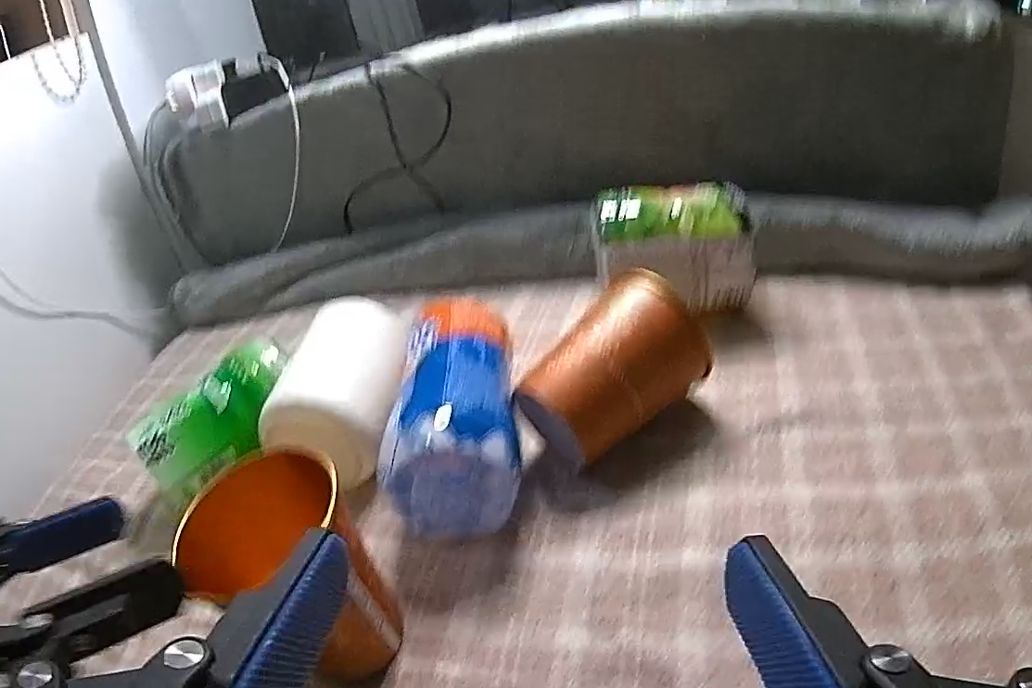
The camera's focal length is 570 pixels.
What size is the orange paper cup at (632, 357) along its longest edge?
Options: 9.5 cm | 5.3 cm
9.5 cm
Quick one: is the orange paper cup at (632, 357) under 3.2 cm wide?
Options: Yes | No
No
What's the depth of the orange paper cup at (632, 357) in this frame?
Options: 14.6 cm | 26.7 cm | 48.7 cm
26.7 cm
